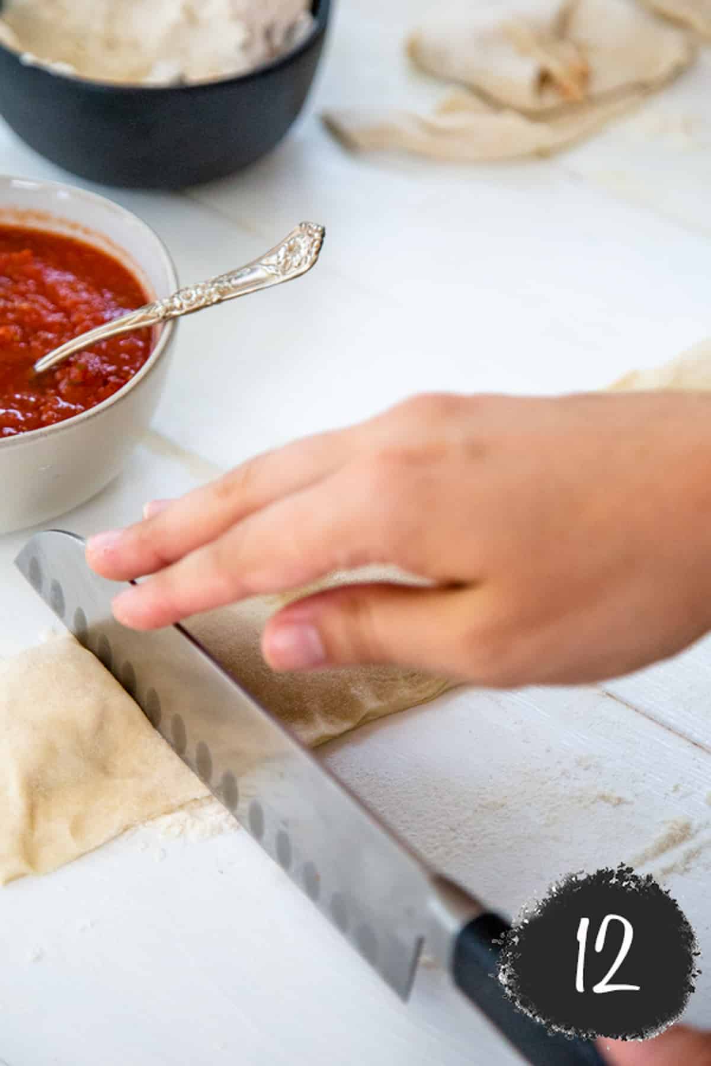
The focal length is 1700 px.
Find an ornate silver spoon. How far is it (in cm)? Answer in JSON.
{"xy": [208, 292], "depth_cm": 57.0}
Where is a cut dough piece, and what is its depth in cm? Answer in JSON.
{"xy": [307, 691], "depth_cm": 52.4}
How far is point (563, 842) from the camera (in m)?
0.50
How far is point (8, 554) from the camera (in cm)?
56.1
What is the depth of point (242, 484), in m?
0.44
